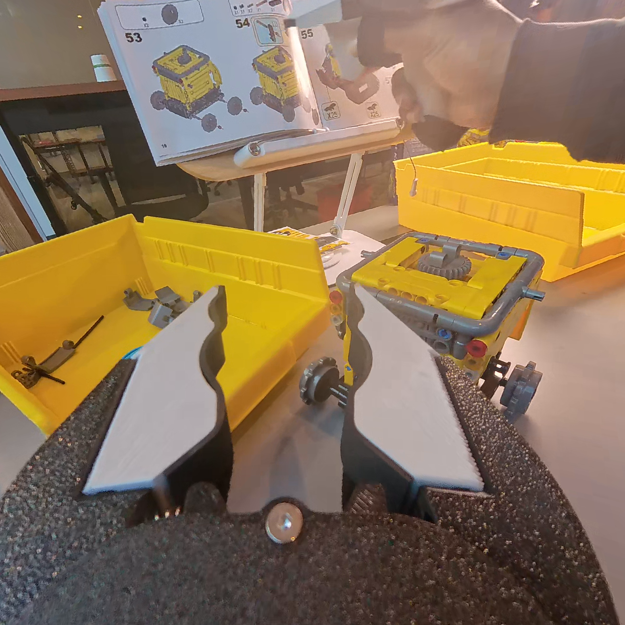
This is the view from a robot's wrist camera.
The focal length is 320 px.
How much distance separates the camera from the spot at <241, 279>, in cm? 32.9 cm
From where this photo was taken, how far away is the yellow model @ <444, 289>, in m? 0.169 m
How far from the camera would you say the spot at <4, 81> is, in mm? 2498 mm
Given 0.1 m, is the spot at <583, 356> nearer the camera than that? nope
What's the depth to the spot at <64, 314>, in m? 0.346 m
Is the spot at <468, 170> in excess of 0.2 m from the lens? yep
